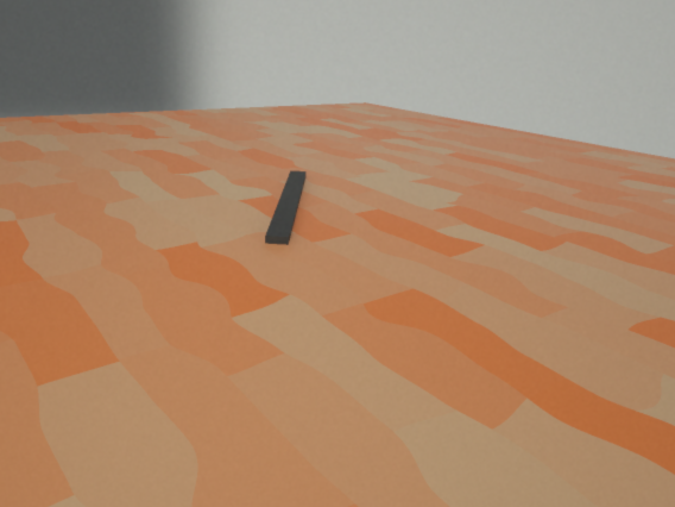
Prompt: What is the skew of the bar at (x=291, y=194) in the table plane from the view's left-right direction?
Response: about 89°

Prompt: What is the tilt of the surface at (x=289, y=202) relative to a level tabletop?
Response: about 0°

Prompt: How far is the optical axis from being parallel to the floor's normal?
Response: about 68°

